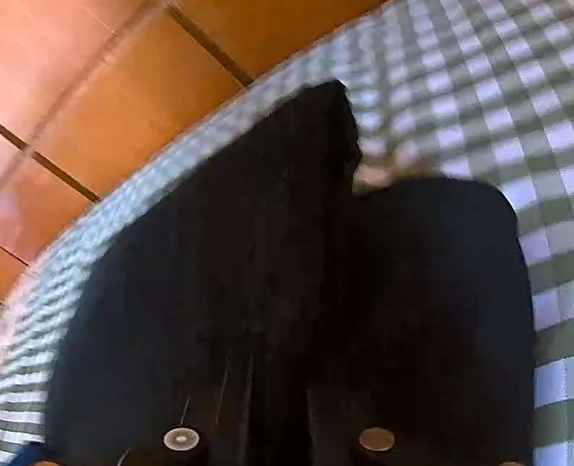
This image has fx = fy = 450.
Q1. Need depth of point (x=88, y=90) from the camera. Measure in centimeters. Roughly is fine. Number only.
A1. 54

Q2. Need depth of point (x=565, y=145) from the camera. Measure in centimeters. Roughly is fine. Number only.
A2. 16

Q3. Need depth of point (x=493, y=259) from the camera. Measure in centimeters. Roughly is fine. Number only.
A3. 15

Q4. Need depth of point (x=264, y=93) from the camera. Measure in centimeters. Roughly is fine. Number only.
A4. 42

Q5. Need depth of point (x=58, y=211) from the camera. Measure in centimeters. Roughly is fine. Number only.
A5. 73

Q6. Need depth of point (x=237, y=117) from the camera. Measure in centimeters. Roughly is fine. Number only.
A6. 43

